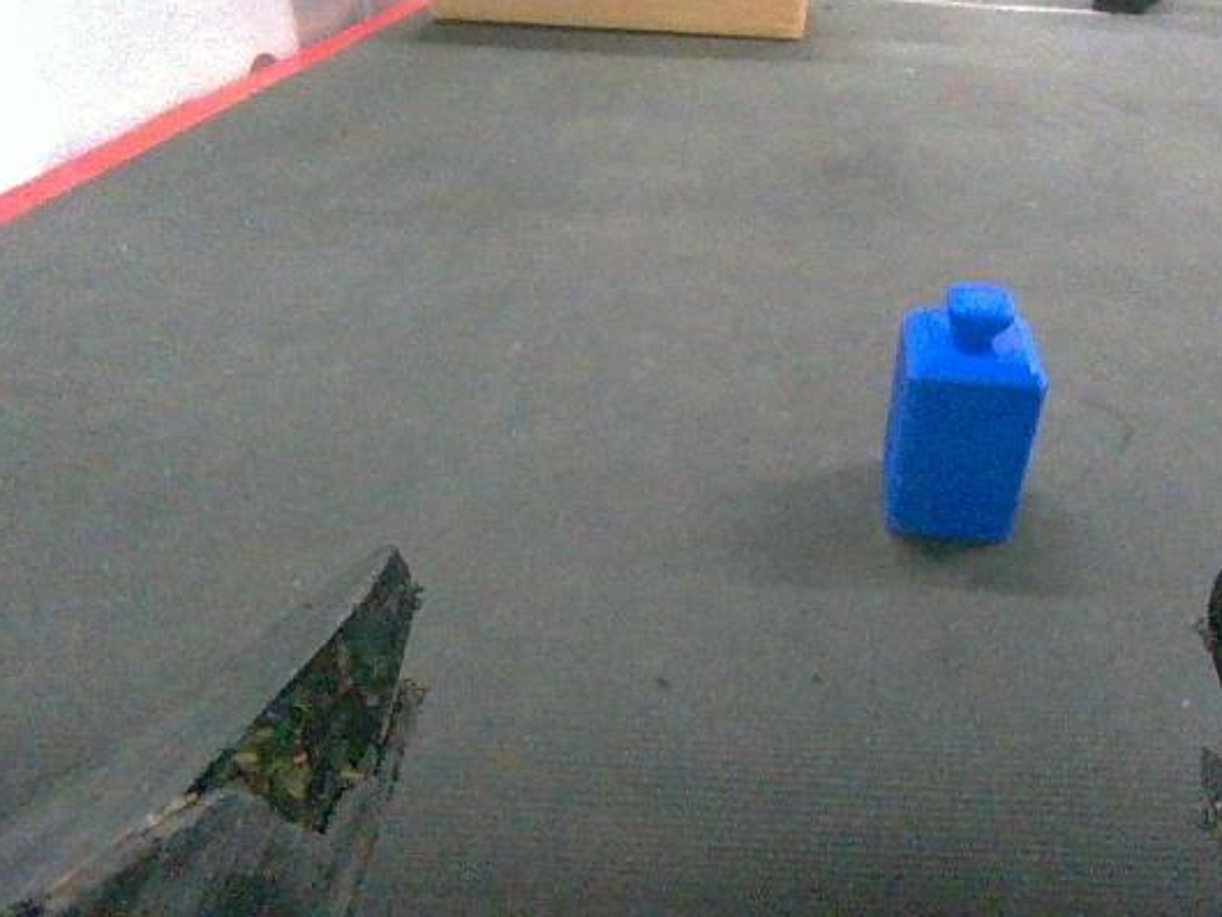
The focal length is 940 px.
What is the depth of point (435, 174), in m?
0.68
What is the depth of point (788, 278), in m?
0.54
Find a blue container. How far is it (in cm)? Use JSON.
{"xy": [966, 379], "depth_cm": 31.0}
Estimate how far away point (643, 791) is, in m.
0.26
